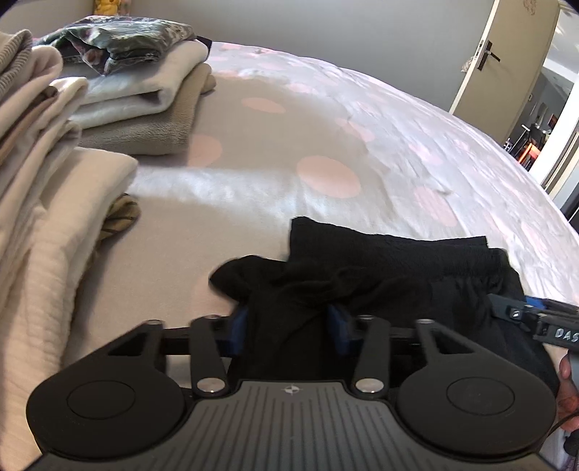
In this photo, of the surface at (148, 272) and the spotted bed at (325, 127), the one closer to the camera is the surface at (148, 272).
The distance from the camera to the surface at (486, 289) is 6.6 inches.
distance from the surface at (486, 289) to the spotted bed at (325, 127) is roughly 12.2 inches
